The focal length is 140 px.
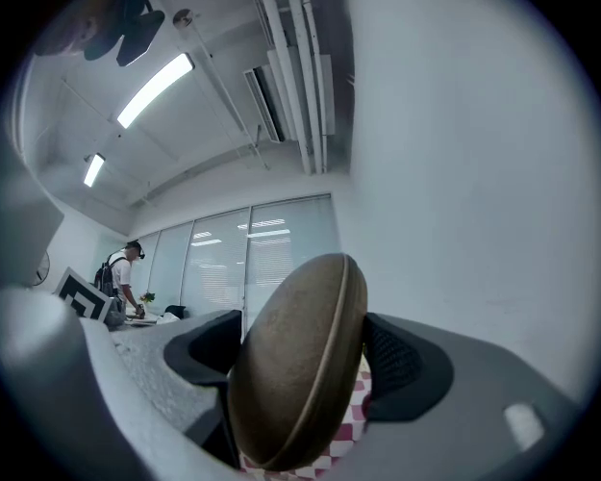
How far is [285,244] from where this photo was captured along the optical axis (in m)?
1.621

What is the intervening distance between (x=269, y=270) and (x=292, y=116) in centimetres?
167.3

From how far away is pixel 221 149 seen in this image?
2037 millimetres

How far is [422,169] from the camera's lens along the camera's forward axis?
0.468m

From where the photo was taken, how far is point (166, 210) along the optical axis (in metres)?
2.425

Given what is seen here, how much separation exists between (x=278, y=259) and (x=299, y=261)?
0.239 m

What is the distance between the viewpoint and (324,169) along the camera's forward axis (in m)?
1.867

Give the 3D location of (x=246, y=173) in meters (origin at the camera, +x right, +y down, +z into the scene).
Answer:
(-0.889, -1.107, 2.212)

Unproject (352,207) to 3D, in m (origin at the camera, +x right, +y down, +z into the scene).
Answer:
(0.601, -0.386, 1.613)

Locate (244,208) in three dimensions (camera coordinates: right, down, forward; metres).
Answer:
(-0.775, -0.450, 1.931)

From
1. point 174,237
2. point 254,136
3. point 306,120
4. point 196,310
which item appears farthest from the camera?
point 174,237

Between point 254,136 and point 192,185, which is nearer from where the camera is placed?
point 254,136

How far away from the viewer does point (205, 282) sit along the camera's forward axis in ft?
5.390

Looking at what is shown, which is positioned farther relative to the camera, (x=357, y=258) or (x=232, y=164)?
(x=232, y=164)

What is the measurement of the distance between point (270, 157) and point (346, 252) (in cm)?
199.6

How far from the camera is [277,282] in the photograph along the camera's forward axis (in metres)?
1.477

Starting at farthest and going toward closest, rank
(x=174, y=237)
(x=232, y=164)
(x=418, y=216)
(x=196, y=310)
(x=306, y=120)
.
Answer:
(x=232, y=164) → (x=174, y=237) → (x=196, y=310) → (x=306, y=120) → (x=418, y=216)

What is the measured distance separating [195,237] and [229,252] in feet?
2.515

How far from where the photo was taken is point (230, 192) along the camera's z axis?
2112 mm

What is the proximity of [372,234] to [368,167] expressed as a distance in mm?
580

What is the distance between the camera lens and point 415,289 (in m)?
0.595

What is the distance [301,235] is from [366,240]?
0.707 metres
